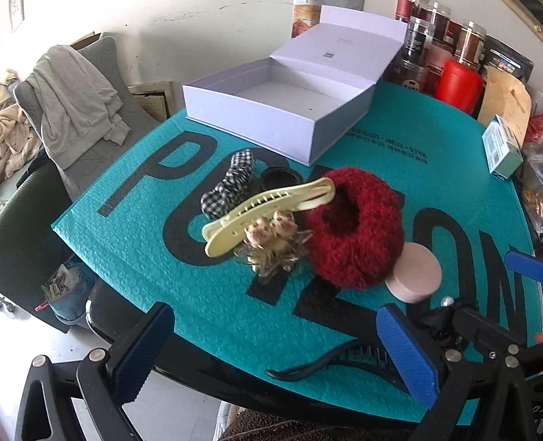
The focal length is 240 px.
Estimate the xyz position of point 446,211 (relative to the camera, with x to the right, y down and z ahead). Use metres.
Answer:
(0.209, -0.014, 0.242)

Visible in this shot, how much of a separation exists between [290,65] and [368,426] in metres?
0.548

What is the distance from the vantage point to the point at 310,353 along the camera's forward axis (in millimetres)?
143

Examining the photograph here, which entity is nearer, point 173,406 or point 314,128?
point 314,128

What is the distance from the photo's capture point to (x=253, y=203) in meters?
0.198

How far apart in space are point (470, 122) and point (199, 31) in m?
0.836

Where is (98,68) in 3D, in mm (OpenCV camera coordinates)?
(-632, -564, 602)

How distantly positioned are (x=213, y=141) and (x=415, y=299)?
29.5 cm

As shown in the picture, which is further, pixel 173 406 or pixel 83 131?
pixel 173 406

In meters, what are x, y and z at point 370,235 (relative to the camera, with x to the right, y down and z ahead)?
(0.064, 0.009, 0.151)

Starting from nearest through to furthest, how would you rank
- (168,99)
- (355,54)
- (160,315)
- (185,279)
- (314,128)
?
(160,315), (185,279), (314,128), (355,54), (168,99)

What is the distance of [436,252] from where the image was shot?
0.203 metres

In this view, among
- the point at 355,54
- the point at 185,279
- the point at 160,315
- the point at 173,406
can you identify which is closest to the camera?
the point at 160,315

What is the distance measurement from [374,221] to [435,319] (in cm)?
7.8

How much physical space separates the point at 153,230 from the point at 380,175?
0.257 metres

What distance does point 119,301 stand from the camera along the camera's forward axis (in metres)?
0.172

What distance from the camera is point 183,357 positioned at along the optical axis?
0.147m

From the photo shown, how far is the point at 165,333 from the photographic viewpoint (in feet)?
0.301

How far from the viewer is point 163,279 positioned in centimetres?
17.9

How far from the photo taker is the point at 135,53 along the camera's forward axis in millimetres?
722

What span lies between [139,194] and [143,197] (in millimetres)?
11

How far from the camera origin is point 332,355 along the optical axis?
5.05 inches
